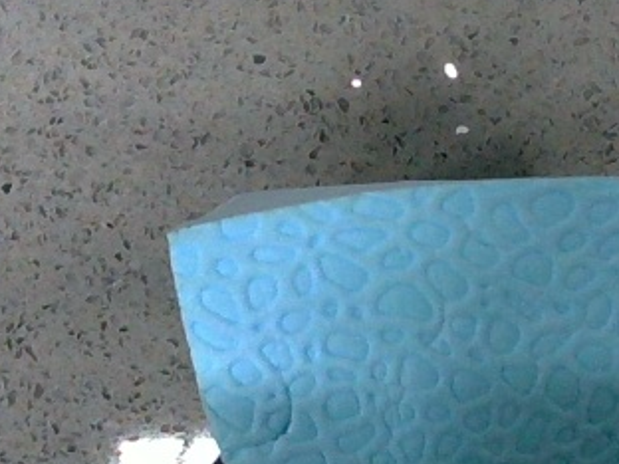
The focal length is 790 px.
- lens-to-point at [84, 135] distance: 204 mm
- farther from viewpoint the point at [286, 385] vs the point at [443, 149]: the point at [443, 149]
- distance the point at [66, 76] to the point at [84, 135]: 16 mm
